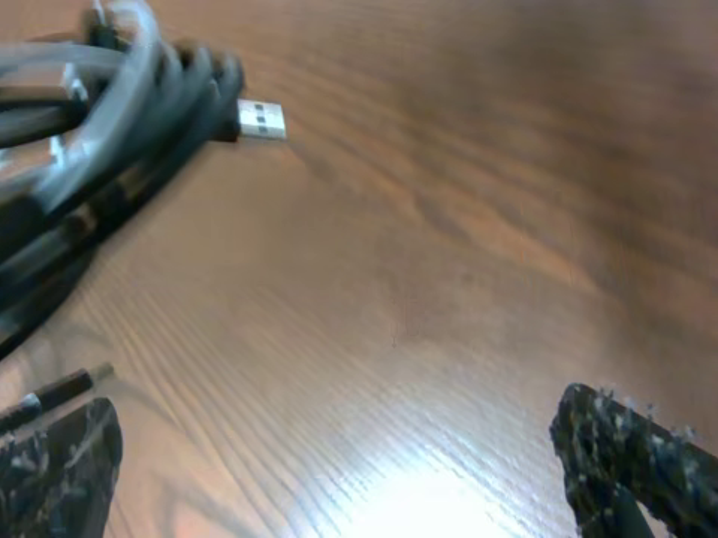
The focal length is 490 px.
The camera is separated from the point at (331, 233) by 0.28 metres.
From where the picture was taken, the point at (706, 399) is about 0.17 metres away.
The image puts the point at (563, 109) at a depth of 0.23 metres.
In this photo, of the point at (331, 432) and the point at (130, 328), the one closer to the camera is the point at (331, 432).
